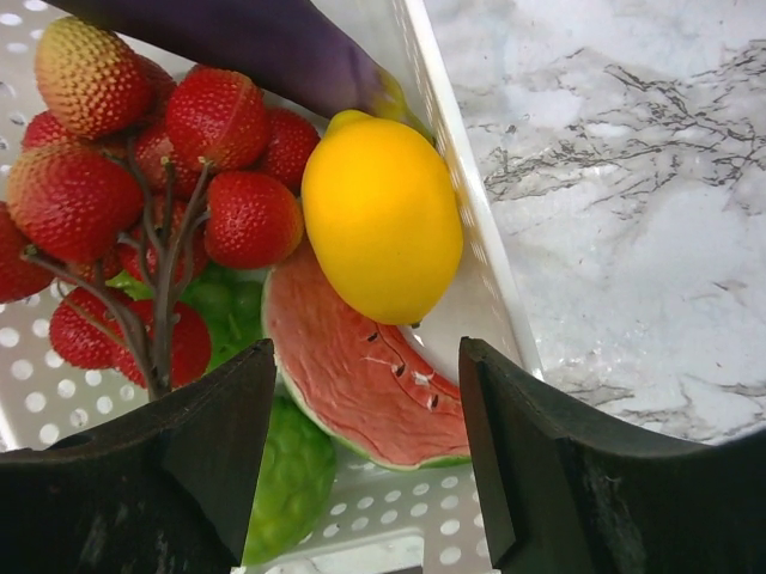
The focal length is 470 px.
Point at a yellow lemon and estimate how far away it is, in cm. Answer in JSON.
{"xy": [383, 215], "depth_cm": 16.8}
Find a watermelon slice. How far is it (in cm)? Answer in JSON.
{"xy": [360, 388], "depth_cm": 21.6}
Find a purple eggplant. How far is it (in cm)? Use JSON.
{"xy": [241, 41], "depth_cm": 16.4}
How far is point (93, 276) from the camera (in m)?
0.16
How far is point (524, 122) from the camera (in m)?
0.22
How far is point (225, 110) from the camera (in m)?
0.16
